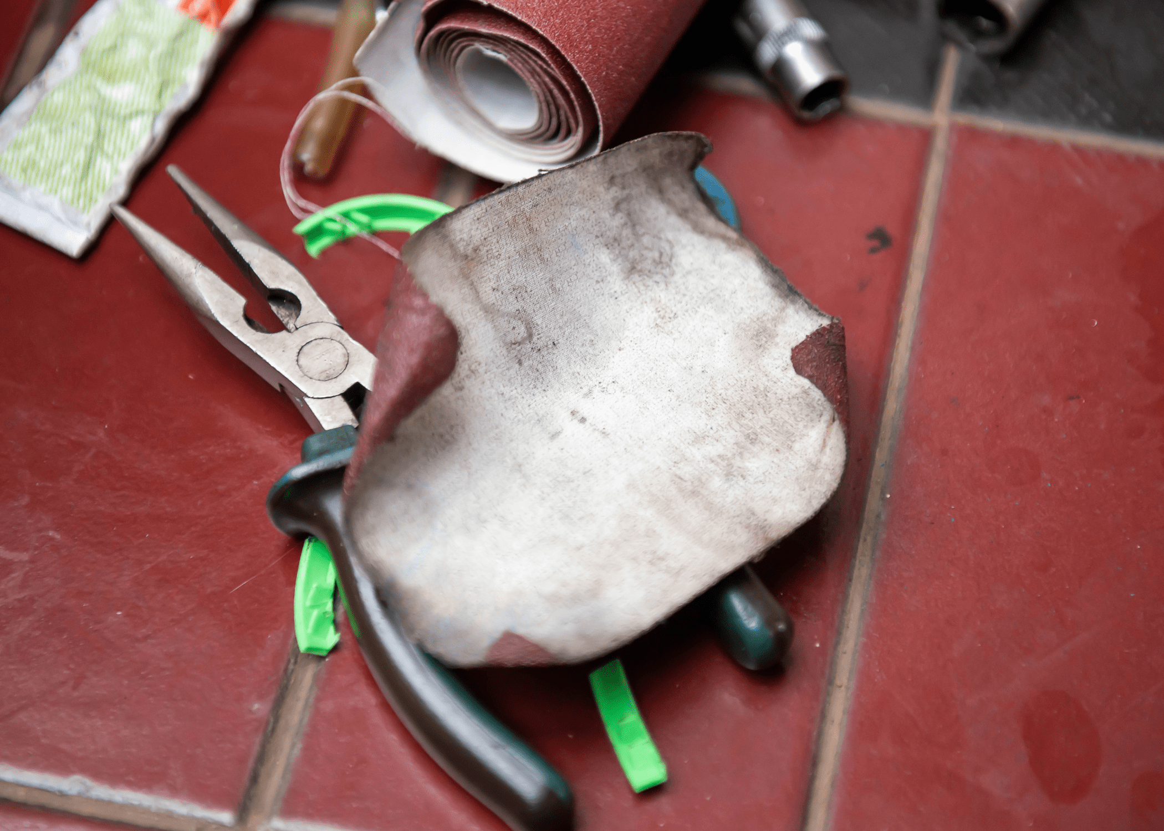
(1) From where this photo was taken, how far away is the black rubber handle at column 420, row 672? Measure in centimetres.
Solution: ~29.2 cm.
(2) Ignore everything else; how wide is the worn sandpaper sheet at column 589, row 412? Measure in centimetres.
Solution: ~10.7 cm.
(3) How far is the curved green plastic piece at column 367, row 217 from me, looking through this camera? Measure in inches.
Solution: ~14.3 in.
